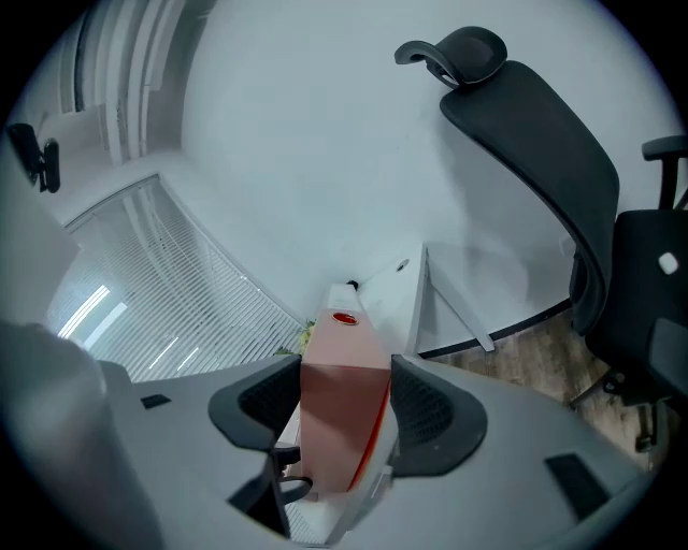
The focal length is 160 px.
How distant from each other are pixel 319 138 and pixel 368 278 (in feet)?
2.194

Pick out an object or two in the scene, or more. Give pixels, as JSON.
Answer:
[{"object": "office chair", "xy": [558, 161]}]

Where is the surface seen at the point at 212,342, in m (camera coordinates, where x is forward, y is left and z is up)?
(0.572, 0.589, -0.300)

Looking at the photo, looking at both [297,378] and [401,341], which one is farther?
[401,341]

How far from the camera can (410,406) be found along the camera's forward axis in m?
0.075

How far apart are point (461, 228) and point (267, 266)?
93.1 centimetres

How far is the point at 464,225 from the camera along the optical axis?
497mm

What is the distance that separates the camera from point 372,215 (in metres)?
0.628

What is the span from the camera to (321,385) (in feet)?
0.315

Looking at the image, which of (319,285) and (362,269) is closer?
(362,269)

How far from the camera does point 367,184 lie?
1.850 feet

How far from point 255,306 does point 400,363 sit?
0.851m

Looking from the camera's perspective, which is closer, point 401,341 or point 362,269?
point 401,341

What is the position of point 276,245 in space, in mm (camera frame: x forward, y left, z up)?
(954, 423, 181)

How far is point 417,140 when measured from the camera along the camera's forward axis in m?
0.407

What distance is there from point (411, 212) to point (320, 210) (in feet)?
1.283

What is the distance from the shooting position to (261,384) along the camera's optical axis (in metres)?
0.062

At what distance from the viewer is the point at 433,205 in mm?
511
